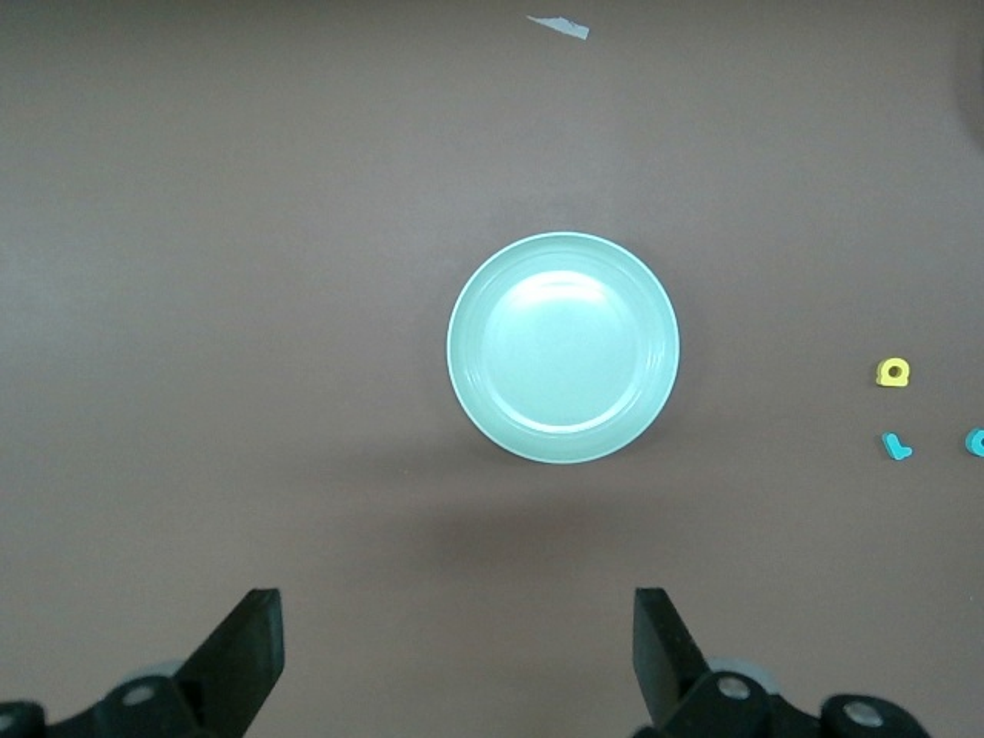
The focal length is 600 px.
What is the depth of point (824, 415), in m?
0.531
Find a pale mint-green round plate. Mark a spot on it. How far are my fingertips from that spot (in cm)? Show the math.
Where the fingertips would meet: at (459, 600), depth: about 16.4 cm
Pale mint-green round plate: at (561, 331), depth: about 52.6 cm
Forward = object depth - fingertip depth = 52.6 - 16.4 = 36.2 cm
Right of the fingertips: about 6.8 cm
Down from the fingertips: about -10.1 cm
Total distance = sqrt(forward^2 + right^2 + down^2) = sqrt(36.2^2 + 6.8^2 + (-10.1)^2) = 38.2 cm
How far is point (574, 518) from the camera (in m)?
0.549
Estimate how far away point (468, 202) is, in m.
0.525
